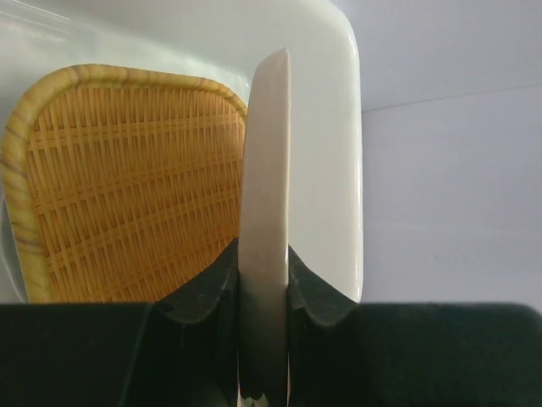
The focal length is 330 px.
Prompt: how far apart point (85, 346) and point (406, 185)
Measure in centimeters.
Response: 69.7 cm

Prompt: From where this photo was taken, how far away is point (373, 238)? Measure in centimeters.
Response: 69.9 cm

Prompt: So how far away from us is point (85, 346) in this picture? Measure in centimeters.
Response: 3.1 cm

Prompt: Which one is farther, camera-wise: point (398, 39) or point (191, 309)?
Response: Point (398, 39)

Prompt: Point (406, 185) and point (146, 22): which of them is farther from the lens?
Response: Point (406, 185)

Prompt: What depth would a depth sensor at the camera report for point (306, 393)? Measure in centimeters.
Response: 6.3 cm

